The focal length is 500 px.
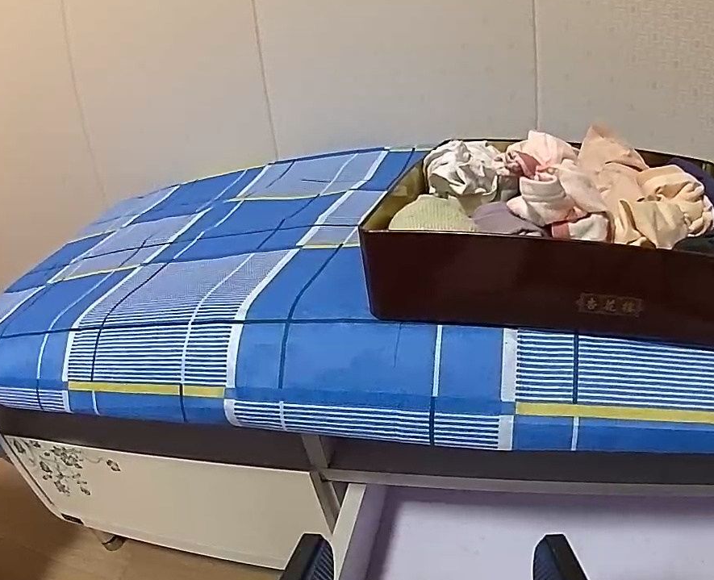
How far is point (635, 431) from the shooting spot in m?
0.223

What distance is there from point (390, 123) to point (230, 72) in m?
0.277

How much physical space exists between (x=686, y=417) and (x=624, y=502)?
0.275 meters

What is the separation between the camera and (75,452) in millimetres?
492

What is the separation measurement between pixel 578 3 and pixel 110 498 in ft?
2.905

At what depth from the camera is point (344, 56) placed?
0.694 meters

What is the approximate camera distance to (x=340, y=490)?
41.9 centimetres

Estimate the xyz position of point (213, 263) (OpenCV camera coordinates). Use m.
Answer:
(-0.126, -0.027, 0.426)

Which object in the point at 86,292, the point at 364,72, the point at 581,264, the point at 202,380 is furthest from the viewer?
the point at 364,72

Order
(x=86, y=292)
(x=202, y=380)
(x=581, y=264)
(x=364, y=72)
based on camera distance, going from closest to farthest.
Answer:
(x=581, y=264), (x=202, y=380), (x=86, y=292), (x=364, y=72)

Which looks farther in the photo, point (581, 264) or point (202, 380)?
point (202, 380)

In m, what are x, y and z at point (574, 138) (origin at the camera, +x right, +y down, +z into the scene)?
(0.301, -0.237, 0.656)

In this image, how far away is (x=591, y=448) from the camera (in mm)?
233

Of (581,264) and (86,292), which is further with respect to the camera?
(86,292)

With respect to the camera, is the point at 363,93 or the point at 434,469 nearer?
the point at 434,469

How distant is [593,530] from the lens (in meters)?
0.404

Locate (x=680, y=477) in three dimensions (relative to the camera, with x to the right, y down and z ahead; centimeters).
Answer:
(26.5, 14.4, 32.2)

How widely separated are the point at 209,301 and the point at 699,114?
69.2 cm

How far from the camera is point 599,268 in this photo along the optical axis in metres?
0.226

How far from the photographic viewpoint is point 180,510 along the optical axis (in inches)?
19.07

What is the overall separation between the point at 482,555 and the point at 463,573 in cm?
2.7

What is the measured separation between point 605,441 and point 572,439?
0.019m

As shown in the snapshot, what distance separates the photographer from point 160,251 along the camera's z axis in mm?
503
